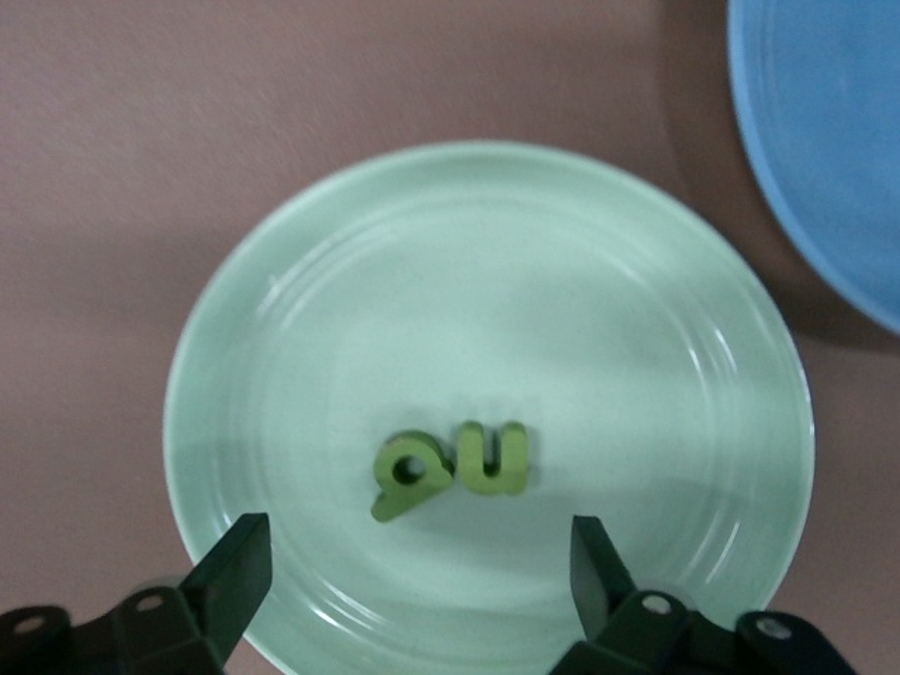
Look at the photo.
As seen in the frame, on which horizontal side of the fingertips is the blue plate at (813, 62)?
=> Right.
Direction in the image for moving the green plate at (442, 287) to the blue plate at (813, 62)? Answer up or down.
=> Up.
Which horizontal direction in the frame leads the green plate at (442, 287) to the blue plate at (813, 62)?
=> Right.
